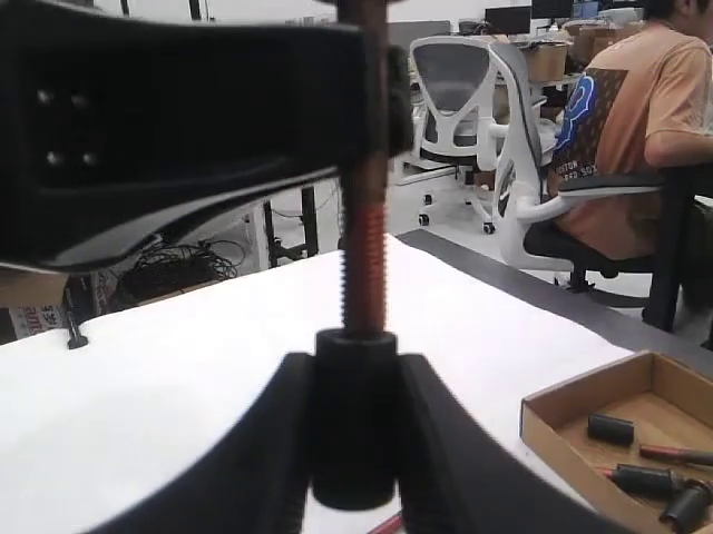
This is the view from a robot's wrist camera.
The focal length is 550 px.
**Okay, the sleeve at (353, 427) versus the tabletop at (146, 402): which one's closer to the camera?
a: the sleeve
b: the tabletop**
a

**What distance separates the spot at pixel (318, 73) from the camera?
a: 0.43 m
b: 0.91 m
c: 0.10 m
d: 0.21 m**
c

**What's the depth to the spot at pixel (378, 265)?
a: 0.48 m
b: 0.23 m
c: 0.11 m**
c

